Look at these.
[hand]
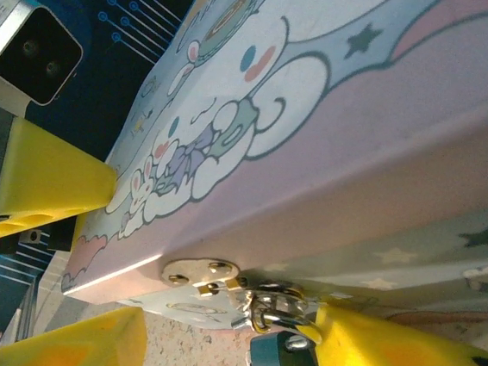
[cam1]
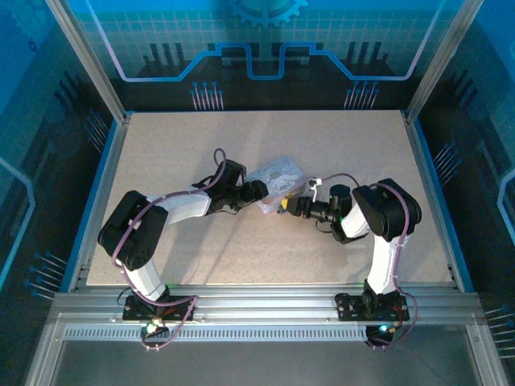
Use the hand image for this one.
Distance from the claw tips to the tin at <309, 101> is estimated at 6.8 cm.
